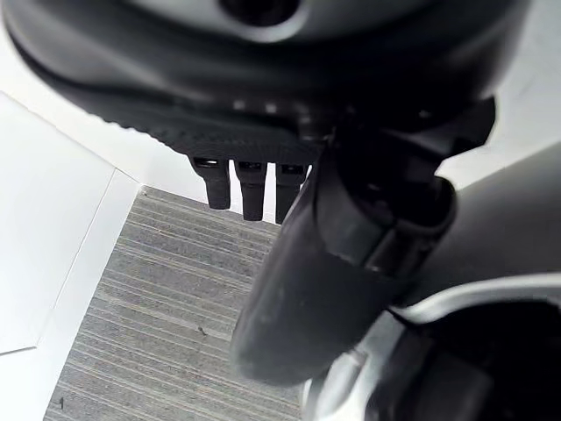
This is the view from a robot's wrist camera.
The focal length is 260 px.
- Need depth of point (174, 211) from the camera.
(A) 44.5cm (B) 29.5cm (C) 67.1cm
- (C) 67.1cm
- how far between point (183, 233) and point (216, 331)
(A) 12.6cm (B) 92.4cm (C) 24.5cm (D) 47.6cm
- (C) 24.5cm
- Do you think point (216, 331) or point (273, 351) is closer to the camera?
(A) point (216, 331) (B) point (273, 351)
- (B) point (273, 351)
